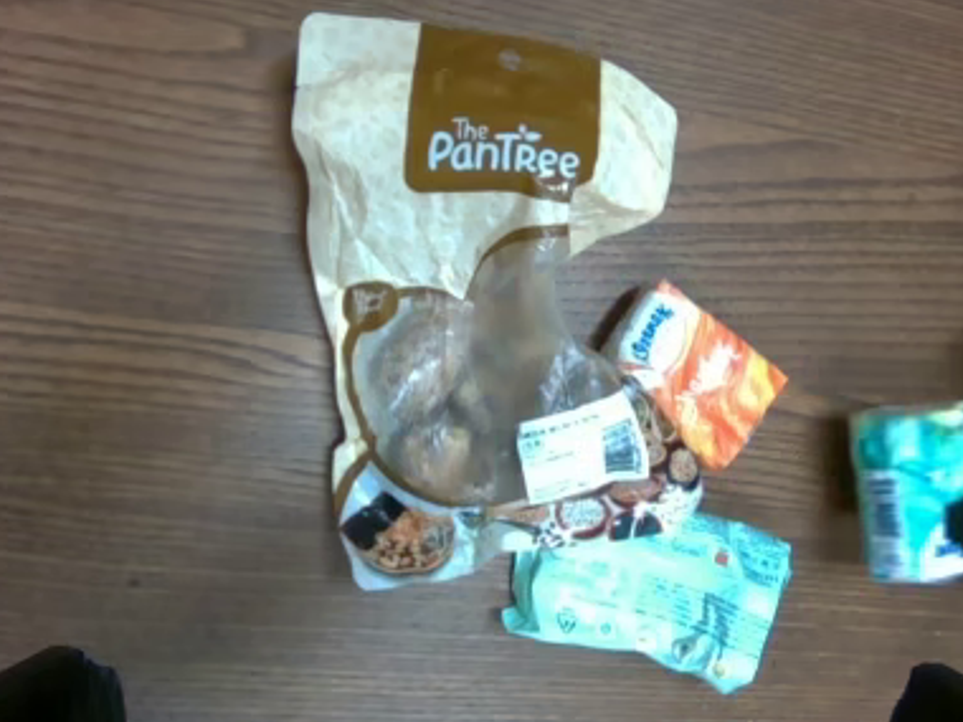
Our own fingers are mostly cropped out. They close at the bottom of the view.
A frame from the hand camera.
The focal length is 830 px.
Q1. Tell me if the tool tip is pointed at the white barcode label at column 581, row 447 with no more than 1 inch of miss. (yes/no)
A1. No.

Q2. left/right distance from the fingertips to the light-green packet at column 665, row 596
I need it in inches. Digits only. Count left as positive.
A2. -2.8

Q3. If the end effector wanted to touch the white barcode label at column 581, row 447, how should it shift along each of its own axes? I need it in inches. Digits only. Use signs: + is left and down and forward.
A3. [-1.3, 3.0, 7.9]

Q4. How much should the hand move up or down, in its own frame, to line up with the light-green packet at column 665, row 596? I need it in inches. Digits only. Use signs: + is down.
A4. 5.9

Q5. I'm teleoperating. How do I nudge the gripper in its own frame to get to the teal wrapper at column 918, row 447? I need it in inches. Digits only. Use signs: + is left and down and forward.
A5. [-7.1, 3.8, 9.3]

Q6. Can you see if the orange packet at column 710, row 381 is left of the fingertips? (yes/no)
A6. No.

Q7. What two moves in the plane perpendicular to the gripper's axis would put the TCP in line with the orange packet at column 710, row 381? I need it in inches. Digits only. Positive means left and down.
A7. [-3.6, 2.8]

